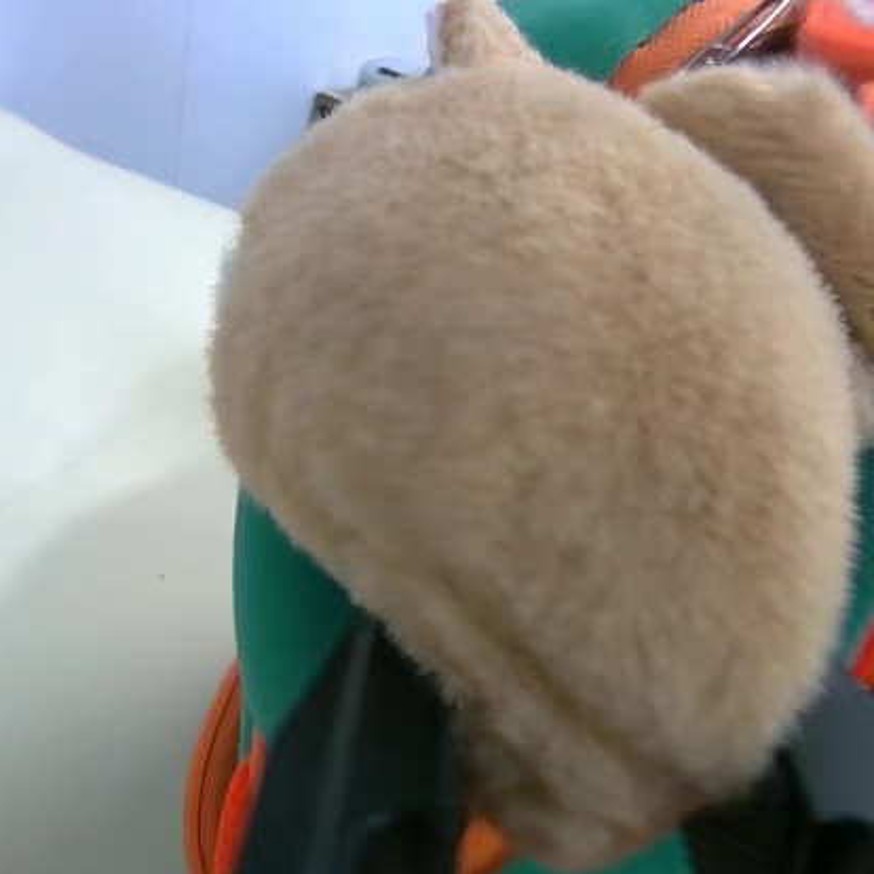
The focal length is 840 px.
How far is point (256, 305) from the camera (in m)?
0.069
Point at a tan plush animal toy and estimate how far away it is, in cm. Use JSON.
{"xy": [560, 349], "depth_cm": 6.1}
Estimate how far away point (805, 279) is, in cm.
6.7
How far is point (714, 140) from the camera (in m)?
0.074
